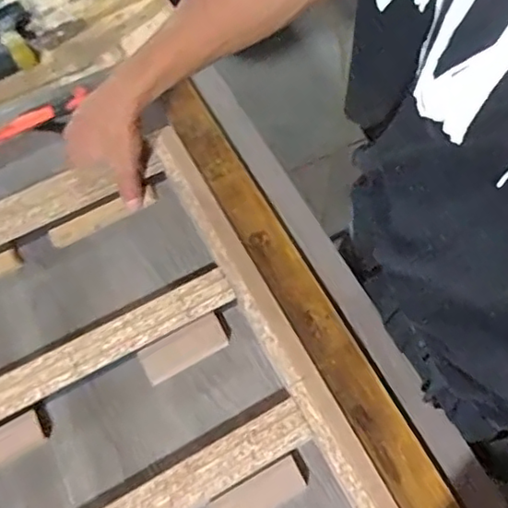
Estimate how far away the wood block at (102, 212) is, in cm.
62.8
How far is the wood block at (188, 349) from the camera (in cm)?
56.5
